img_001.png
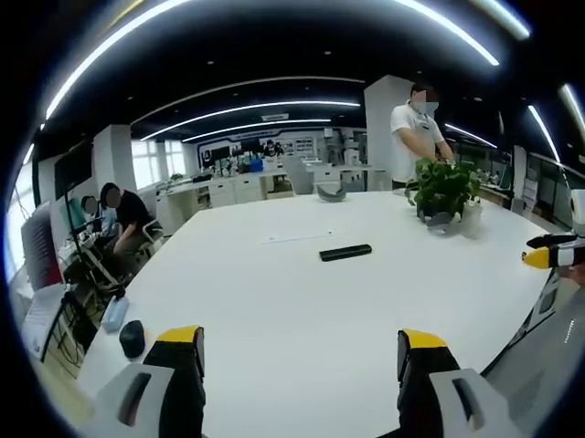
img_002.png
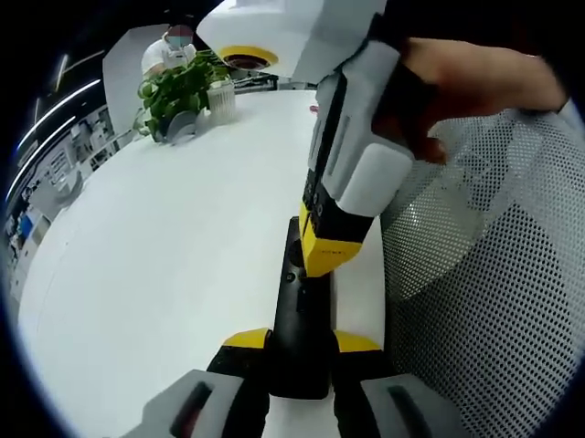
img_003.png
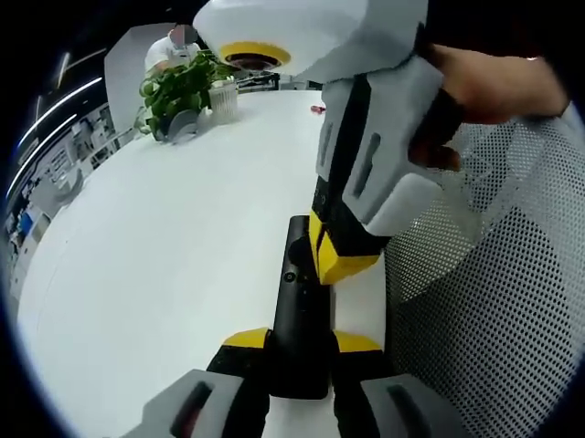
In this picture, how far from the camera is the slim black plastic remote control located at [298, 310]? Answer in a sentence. The camera is separated from the slim black plastic remote control located at [298, 310] by 4.3 inches.
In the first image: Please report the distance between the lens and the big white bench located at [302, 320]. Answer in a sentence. The depth of the big white bench located at [302, 320] is 12.8 inches.
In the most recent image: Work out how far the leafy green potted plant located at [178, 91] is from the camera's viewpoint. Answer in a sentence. The estimated depth of the leafy green potted plant located at [178, 91] from the camera is 14.5 inches.
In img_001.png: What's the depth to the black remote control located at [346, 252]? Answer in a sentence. The black remote control located at [346, 252] sits 20.8 inches from the camera.
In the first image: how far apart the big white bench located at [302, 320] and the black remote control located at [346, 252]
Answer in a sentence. Taking depth into account, the big white bench located at [302, 320] and the black remote control located at [346, 252] are 10.2 inches apart.
